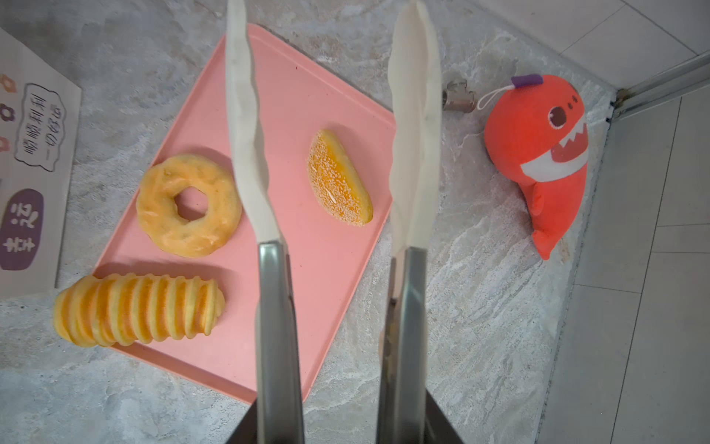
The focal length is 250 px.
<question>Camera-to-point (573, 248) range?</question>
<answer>about 397 millimetres</answer>
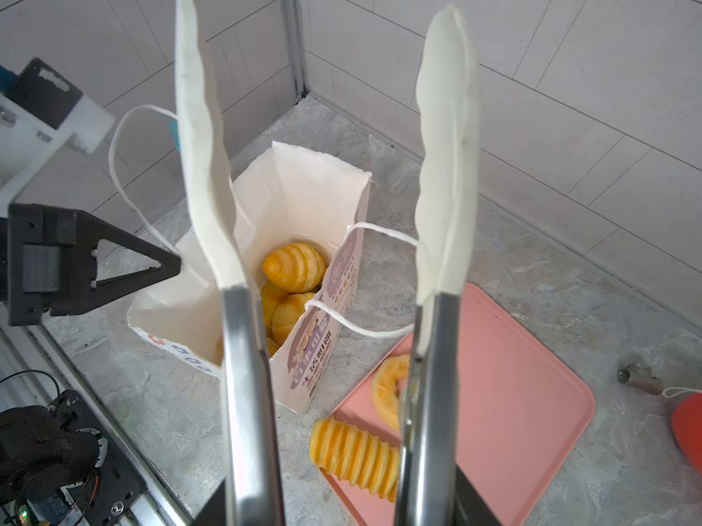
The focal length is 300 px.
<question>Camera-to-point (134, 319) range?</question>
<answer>about 246 millimetres</answer>
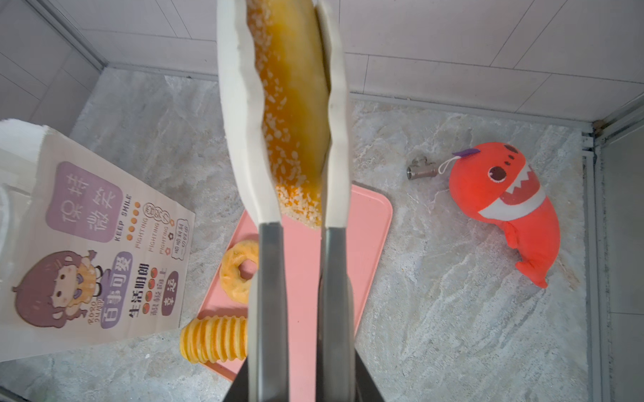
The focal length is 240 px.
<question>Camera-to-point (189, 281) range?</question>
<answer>about 437 millimetres</answer>
